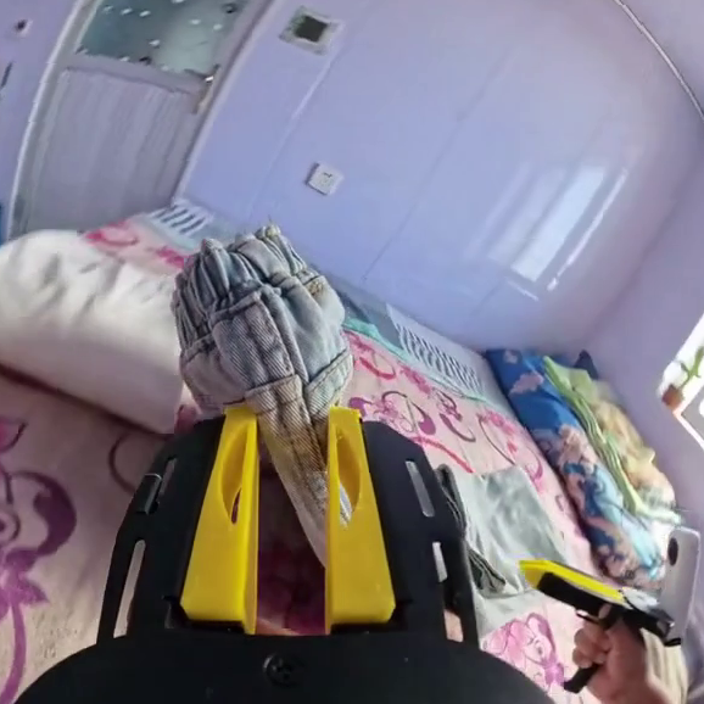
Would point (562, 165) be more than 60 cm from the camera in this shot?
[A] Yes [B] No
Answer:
[A] Yes
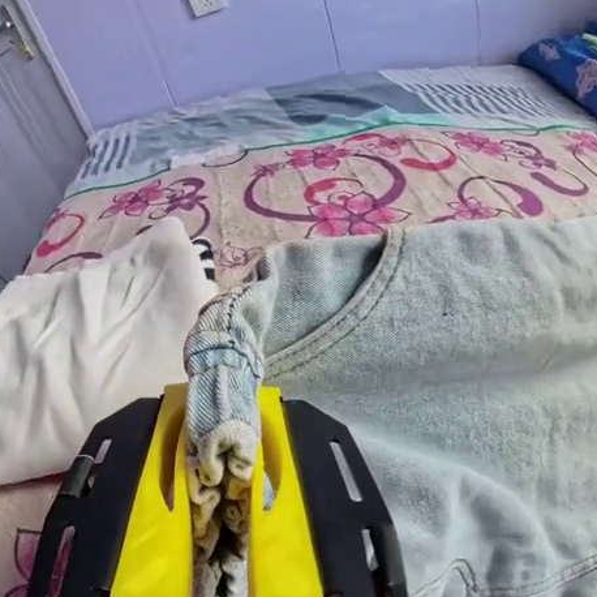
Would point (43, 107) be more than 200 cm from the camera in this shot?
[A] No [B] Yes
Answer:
[A] No
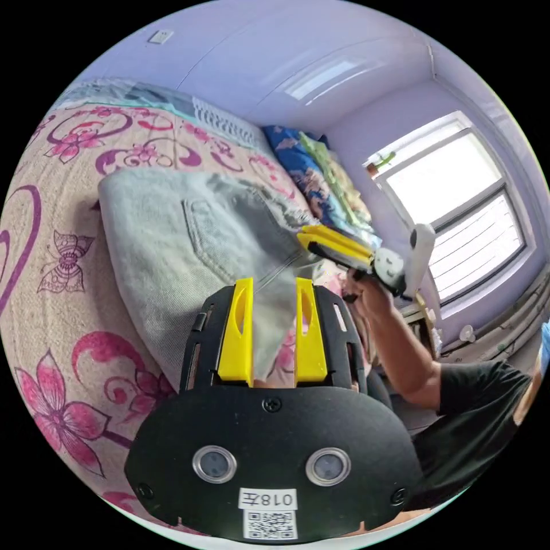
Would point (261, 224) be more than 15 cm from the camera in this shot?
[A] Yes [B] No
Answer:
[A] Yes
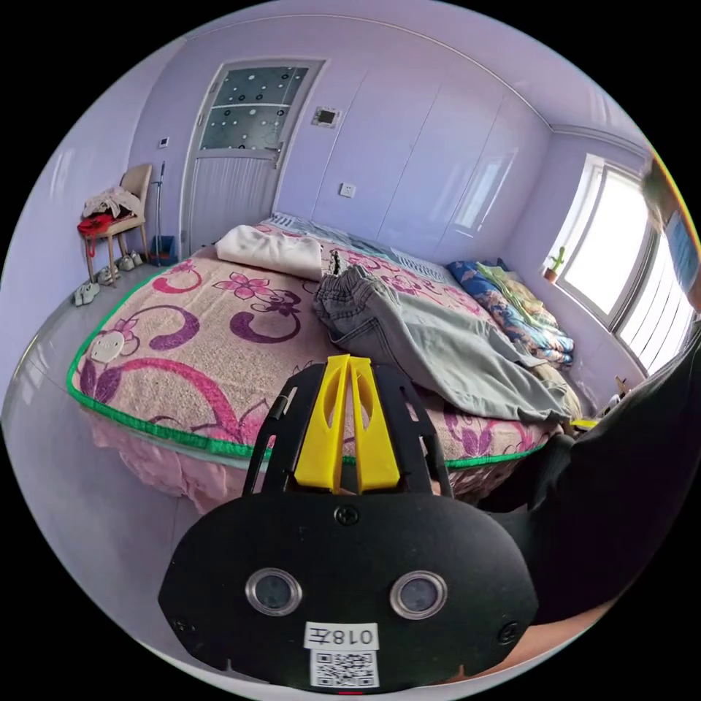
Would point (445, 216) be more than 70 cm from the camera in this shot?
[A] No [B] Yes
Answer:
[B] Yes
